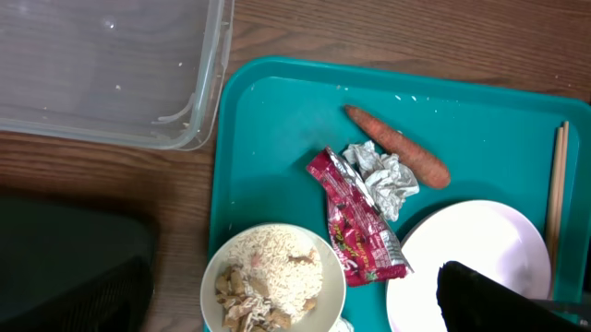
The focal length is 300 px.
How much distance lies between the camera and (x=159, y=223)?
0.899 feet

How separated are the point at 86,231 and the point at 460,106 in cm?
37.6

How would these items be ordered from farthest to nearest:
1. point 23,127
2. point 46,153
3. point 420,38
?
point 420,38
point 46,153
point 23,127

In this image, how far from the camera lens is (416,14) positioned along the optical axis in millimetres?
296

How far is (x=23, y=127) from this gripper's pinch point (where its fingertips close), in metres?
0.174

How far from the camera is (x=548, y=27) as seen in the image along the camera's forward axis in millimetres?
323

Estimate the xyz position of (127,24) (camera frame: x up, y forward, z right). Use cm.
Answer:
(12.2, 25.3, -14.4)

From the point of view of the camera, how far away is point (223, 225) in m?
0.275

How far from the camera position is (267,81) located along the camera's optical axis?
0.903ft

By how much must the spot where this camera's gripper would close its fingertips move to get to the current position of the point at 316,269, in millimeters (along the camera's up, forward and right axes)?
(-61, 182, 19)

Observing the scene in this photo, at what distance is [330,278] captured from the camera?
0.268m

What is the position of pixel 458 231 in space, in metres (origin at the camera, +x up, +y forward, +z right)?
(-0.066, 0.309, 0.168)

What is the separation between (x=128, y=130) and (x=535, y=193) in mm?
426

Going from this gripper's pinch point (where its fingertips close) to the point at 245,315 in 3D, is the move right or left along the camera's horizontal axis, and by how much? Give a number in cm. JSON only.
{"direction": "left", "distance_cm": 4.4}

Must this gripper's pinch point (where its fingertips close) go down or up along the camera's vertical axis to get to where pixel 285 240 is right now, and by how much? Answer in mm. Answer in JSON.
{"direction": "down", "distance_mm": 31}

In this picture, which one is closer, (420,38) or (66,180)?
(66,180)

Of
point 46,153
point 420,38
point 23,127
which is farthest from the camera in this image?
point 420,38

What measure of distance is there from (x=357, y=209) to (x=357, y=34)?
0.168 m

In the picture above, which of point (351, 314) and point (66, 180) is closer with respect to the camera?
point (66, 180)

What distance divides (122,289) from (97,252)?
227mm

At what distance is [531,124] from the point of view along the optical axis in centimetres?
32.6

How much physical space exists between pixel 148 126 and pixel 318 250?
187 millimetres

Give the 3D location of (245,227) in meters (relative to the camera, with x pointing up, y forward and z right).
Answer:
(-0.056, 0.283, -0.048)

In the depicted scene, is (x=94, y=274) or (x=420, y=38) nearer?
(x=94, y=274)

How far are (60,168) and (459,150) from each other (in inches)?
14.97

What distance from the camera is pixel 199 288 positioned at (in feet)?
0.935

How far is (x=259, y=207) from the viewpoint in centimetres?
28.4
